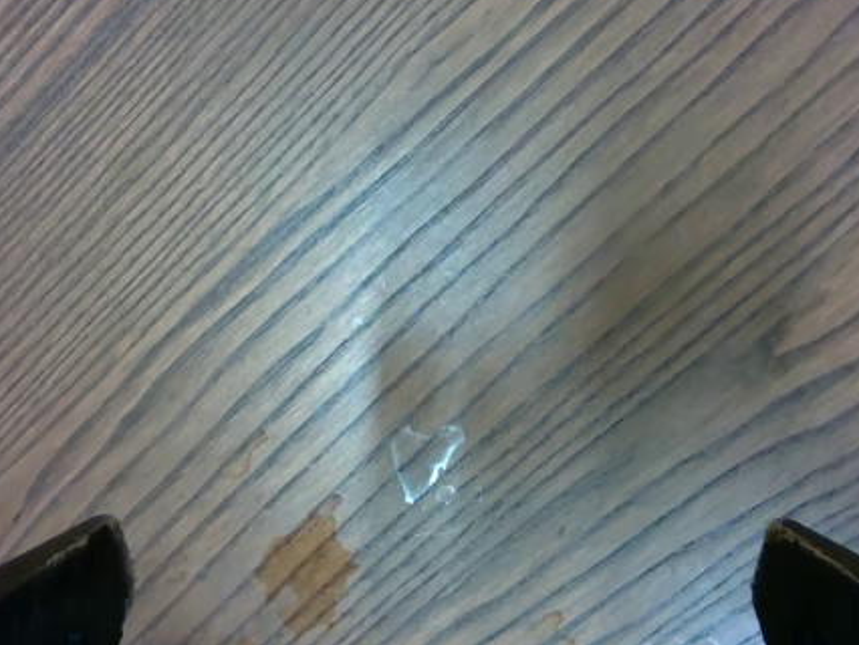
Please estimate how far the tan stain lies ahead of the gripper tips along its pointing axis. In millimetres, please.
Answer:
85
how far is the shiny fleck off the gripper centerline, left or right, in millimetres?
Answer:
left 3
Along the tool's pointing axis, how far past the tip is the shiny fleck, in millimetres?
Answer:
92
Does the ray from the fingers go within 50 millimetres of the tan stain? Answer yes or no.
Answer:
no
